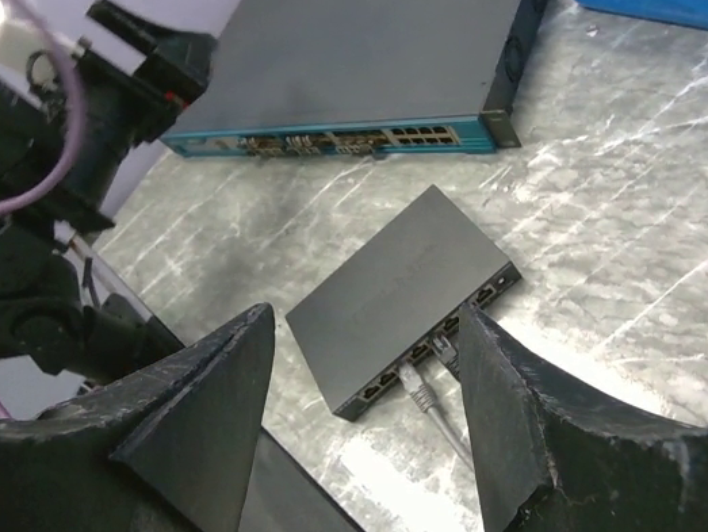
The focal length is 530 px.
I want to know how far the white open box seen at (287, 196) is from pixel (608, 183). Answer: I can't spot any white open box.
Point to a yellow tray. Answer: There isn't a yellow tray in this view.
what is the distance from camera to pixel (75, 111) minus the distance to pixel (481, 458) Answer: It's 279 millimeters farther away.
Find a switch port. Give the pixel, then the depth in mm. Answer: (390, 377), 366 millimeters
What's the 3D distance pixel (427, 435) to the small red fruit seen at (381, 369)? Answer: I don't see a small red fruit.
